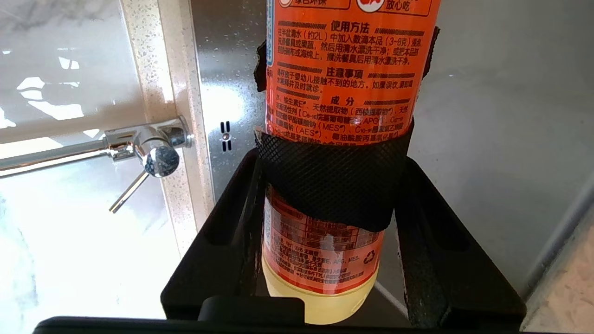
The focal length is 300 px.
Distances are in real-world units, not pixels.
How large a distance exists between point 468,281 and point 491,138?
286mm

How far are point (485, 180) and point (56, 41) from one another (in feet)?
1.770

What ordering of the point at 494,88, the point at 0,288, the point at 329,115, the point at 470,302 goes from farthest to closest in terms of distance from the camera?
the point at 0,288
the point at 494,88
the point at 329,115
the point at 470,302

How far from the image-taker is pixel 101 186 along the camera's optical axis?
1.600 ft

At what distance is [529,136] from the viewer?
0.277 meters

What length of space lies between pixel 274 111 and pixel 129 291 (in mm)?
661

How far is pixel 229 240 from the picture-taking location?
0.307 ft

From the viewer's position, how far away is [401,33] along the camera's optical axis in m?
0.085

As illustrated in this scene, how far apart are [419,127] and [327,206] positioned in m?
0.314

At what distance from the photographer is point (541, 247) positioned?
29.0 cm

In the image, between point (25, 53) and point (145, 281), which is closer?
point (25, 53)

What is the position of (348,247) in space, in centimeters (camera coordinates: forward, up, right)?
(11.4, -2.9, 1.9)

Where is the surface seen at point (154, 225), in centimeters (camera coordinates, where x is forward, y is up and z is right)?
(57.5, -10.5, -27.5)

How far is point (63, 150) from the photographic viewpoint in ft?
1.265

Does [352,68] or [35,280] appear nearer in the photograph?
[352,68]

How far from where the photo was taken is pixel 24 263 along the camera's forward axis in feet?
1.545

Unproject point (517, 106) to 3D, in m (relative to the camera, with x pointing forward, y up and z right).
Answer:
(0.281, 0.061, 0.207)

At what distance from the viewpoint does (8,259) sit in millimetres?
455

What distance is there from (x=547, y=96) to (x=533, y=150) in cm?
4.9

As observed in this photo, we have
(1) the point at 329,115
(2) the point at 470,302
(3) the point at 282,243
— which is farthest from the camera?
(3) the point at 282,243

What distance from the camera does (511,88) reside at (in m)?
0.282

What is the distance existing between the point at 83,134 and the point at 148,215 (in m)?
0.186

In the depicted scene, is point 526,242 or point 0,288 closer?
point 526,242
